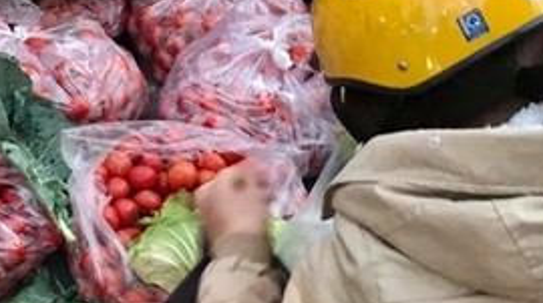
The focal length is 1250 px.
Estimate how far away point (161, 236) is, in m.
2.531
